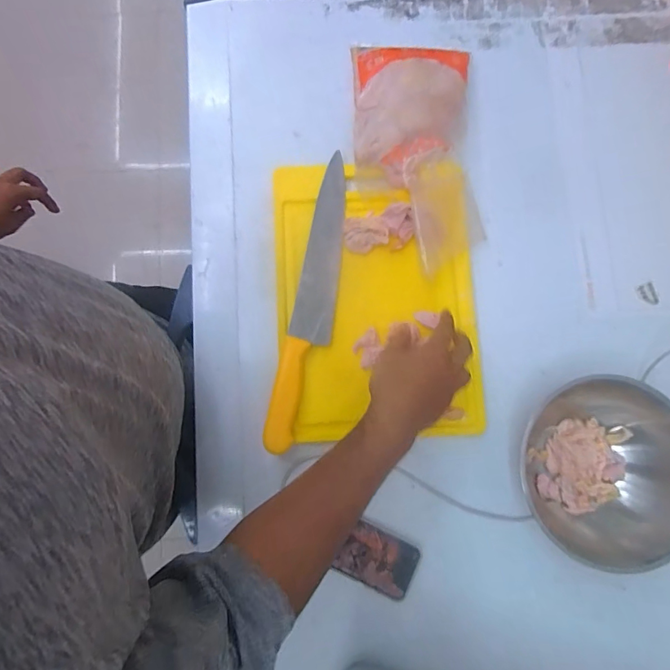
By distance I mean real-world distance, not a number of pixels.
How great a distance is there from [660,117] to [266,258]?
596 mm

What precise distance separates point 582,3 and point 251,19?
0.482 meters

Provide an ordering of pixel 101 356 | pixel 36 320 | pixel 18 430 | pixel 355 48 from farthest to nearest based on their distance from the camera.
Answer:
pixel 355 48
pixel 101 356
pixel 36 320
pixel 18 430

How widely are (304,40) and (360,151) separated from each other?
0.668 feet

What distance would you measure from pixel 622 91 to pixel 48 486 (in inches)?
32.33

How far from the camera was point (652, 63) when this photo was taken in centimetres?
62.4

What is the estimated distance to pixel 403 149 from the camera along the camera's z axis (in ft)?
1.669

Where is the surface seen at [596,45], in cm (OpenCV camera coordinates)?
(37.8, -42.1, 62.7)

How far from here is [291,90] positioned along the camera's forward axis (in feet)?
1.878

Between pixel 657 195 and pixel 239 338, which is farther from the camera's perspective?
pixel 657 195

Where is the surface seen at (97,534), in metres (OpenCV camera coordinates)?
(-0.136, 0.113, 0.243)

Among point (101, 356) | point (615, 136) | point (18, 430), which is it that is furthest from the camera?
point (615, 136)

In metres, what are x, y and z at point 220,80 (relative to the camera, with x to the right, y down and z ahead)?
(-0.158, -0.348, 0.560)

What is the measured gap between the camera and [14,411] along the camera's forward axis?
0.222 m

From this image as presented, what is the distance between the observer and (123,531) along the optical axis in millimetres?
266

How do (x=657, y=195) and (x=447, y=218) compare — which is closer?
(x=447, y=218)

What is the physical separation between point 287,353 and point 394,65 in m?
0.393

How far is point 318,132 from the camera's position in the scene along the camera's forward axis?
1.871ft

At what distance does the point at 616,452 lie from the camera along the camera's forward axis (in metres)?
0.543

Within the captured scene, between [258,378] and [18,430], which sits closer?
[18,430]

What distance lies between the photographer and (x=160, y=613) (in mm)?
303

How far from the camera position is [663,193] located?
2.053ft

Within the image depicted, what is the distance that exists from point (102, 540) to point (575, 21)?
32.85 inches
